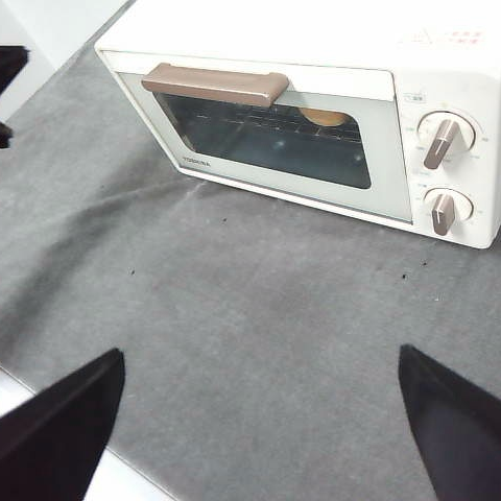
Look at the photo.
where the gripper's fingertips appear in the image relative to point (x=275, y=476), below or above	Above
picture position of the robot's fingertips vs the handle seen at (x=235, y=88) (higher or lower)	Lower
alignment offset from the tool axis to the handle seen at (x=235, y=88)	Left: 0.8 inches and up: 2.2 inches
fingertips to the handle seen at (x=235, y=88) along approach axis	10.6 inches
